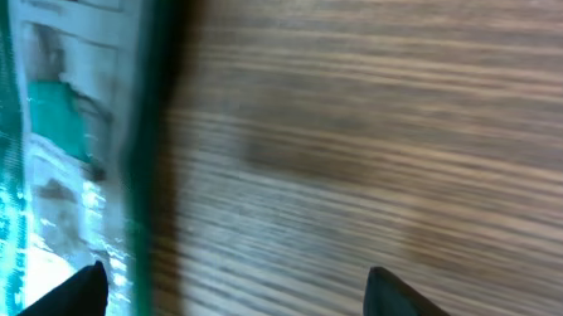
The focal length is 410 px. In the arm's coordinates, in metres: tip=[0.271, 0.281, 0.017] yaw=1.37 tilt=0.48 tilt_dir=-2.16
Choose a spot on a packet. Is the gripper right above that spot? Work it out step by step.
Packet: at (33, 81)
Spot straight below the gripper: (277, 232)
Gap right in the picture ≈ -0.083 m
Gap up in the picture ≈ 0.041 m
Picture right, in the arm's axes = (cos(yaw), sin(yaw)) = (cos(1.37), sin(1.37)) = (0.199, 0.980)
Picture up, in the arm's axes = (-sin(yaw), cos(yaw)) = (-0.980, 0.199)
Move = gap right × picture right + gap up × picture up = -0.083 × (0.199, 0.980) + 0.041 × (-0.980, 0.199) = (-0.057, -0.073) m
Goal = tip + move = (0.271, 0.281) + (-0.057, -0.073) = (0.214, 0.208) m
Length of the move = √((-0.057)² + (-0.073)²) = 0.093 m
Lined up (within 0.02 m)? 0.093 ≥ 0.02, so no
